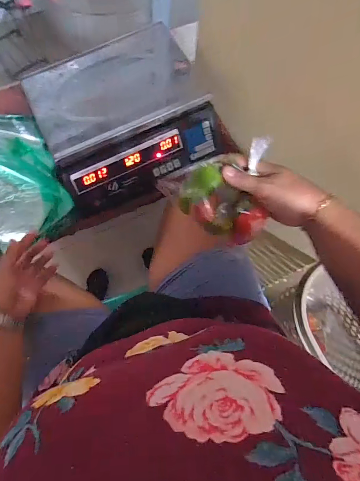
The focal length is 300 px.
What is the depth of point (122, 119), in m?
0.581
